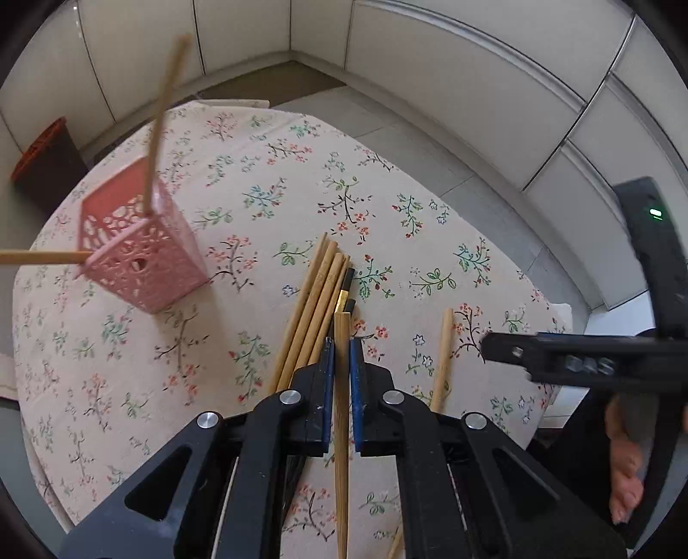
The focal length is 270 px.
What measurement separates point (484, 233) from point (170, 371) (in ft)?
2.21

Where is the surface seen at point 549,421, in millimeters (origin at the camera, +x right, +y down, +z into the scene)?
(206, 141, 177)

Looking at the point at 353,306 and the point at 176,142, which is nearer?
the point at 353,306

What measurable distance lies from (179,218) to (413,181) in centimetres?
23.7

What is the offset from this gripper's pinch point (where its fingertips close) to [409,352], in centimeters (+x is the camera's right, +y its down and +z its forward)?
(5.2, 2.1, 6.9)

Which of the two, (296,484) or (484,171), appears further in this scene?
(484,171)

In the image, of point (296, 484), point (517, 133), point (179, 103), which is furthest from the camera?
point (179, 103)

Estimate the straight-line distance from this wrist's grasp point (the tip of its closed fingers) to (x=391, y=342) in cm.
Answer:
8.1

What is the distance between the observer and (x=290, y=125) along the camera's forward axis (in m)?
0.30

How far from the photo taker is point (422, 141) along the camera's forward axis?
0.71m

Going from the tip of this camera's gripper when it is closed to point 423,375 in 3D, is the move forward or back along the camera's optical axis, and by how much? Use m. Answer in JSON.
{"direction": "forward", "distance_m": 0.062}

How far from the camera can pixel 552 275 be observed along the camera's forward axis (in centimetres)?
57.1

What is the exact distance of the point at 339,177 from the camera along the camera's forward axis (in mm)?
264

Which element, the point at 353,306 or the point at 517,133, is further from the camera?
the point at 517,133

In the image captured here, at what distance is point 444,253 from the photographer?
23.9 centimetres

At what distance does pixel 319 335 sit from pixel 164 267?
0.411 feet

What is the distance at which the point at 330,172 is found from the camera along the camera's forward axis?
0.27 meters

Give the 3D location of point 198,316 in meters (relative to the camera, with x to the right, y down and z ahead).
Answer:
(-0.120, 0.029, 0.194)

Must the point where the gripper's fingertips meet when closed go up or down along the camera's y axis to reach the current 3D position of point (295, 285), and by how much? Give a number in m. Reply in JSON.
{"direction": "up", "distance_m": 0.032}

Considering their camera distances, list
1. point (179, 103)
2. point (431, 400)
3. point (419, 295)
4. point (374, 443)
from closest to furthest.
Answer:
point (374, 443), point (431, 400), point (419, 295), point (179, 103)

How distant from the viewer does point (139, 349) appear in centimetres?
17.5

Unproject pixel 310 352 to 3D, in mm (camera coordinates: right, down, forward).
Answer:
(-24, 52, 187)

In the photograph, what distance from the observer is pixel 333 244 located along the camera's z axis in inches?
8.80

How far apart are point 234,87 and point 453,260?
108.5cm

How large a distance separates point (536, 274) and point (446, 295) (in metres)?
0.54

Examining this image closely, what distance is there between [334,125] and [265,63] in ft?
2.00

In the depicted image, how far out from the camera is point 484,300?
0.22 metres
